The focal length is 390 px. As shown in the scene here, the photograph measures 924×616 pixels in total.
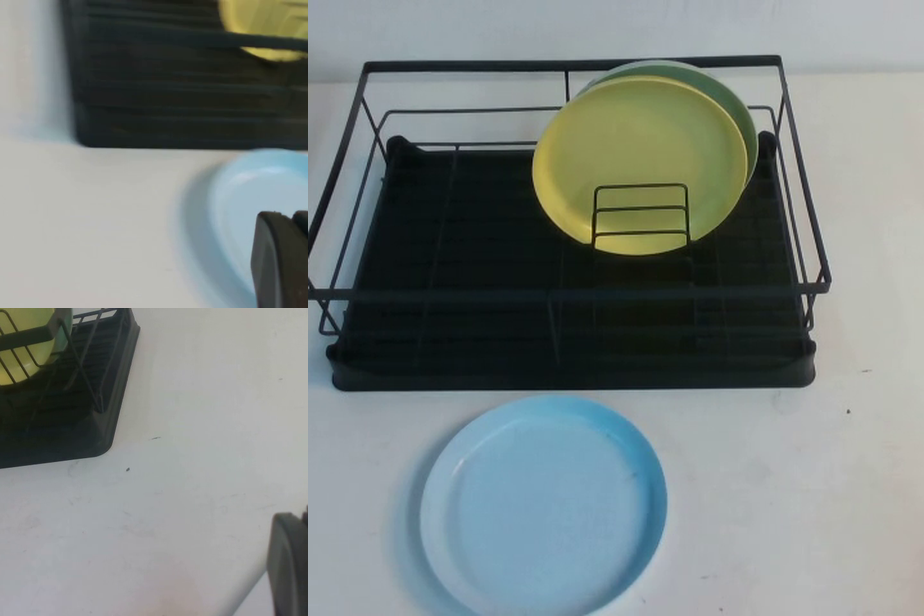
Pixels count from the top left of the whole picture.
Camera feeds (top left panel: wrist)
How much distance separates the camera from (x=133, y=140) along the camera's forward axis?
1.294 feet

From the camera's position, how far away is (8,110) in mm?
402

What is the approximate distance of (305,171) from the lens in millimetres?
409

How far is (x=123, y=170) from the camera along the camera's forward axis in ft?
1.227

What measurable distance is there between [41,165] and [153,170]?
107 mm

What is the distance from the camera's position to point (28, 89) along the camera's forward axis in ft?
1.407

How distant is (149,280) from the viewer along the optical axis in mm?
299

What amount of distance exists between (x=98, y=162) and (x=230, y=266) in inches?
6.07

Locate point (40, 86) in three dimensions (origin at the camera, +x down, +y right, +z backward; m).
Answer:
(-0.076, -0.128, -0.436)

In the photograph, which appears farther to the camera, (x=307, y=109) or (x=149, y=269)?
(x=307, y=109)

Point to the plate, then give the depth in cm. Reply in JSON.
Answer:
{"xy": [270, 186], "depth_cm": 39.0}

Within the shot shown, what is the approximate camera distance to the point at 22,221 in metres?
0.317

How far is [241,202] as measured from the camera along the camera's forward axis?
1.211 feet

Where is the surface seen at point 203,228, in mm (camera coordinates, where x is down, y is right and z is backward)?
(65, 43, -342)

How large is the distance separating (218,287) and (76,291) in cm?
10.8

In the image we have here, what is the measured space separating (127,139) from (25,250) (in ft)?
0.484
